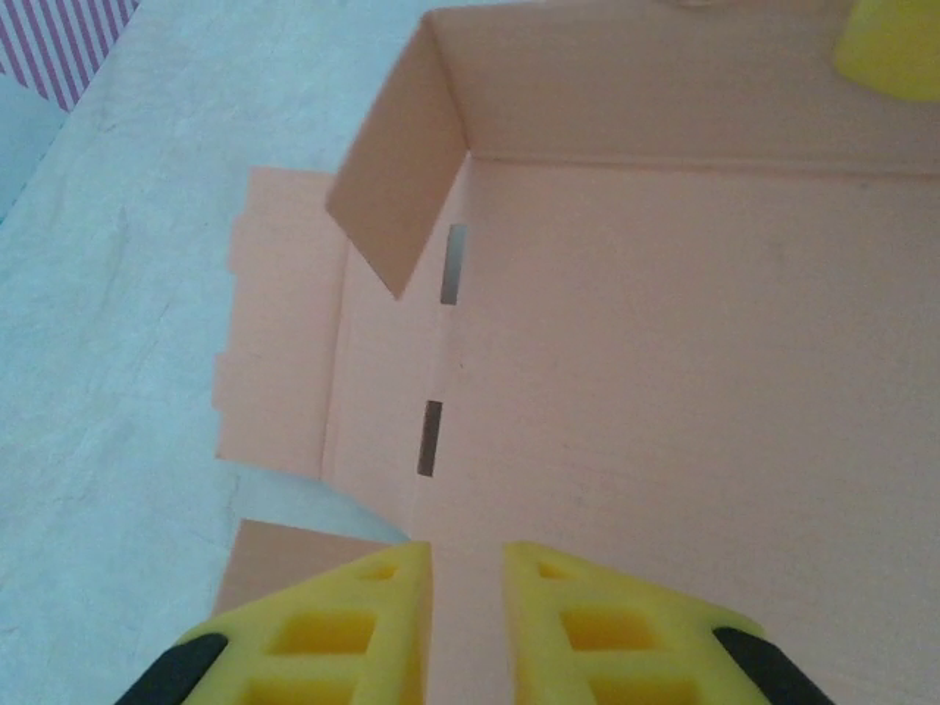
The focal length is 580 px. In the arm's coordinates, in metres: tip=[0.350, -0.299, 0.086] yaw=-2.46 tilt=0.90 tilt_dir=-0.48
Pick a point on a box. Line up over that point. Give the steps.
Box: pixel (670, 381)
Going straight down, the gripper lands at: (582, 569)
Offset right in the image ~ 0.031 m
Offset up in the image ~ 0.039 m
Image right, in the arm's axes = (cos(yaw), sin(yaw)) = (cos(-2.46), sin(-2.46)) = (-0.777, -0.630)
Image up, in the arm's axes = (-sin(yaw), cos(yaw)) = (0.630, -0.777)
Move = offset right * image right + offset up * image up = 0.031 * (-0.777, -0.630) + 0.039 * (0.630, -0.777) = (0.000, -0.050) m
New position = tip + move = (0.350, -0.299) + (0.000, -0.050) = (0.350, -0.349) m
Distance to move = sqrt(0.000**2 + (-0.050)**2) = 0.050 m
Lined up already (within 0.02 m)? 0.050 >= 0.02, so no
